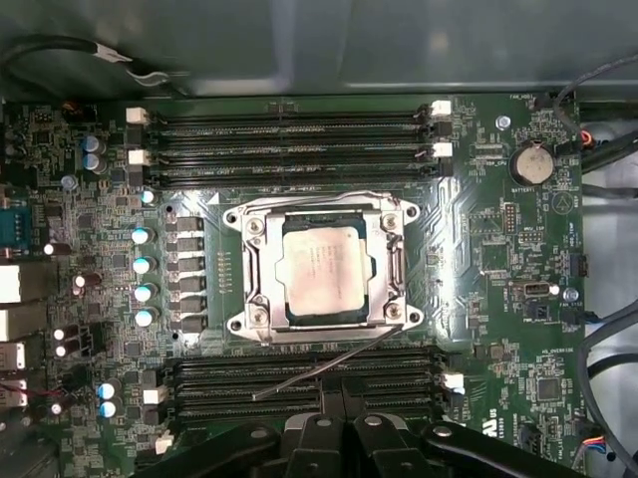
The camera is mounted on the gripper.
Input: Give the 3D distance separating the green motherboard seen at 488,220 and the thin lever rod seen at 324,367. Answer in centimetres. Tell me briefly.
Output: Around 11.7 cm, point to point.
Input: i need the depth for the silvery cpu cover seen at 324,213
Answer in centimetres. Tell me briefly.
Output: Depth: 20.4 cm.
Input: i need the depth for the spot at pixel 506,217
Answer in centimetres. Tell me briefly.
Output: About 21.2 cm from the camera.
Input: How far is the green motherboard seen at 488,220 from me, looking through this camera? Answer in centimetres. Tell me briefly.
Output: Estimated at 21.2 cm.
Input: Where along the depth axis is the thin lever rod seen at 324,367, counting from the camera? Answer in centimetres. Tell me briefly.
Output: The thin lever rod seen at 324,367 sits about 20.1 cm away.
